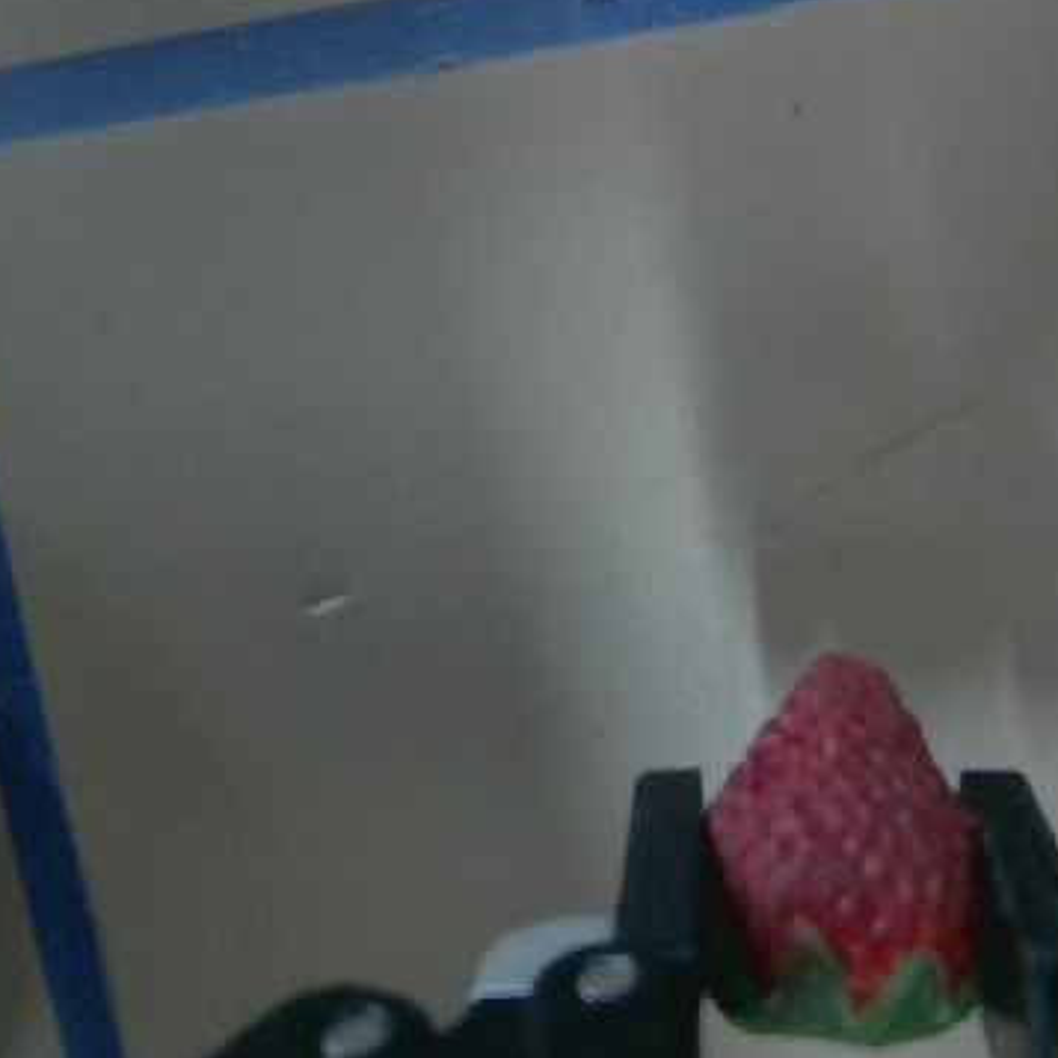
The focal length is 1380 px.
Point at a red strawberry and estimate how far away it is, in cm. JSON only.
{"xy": [843, 840], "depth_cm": 14.0}
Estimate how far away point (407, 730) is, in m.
0.189
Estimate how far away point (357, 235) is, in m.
0.179
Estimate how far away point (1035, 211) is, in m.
0.169
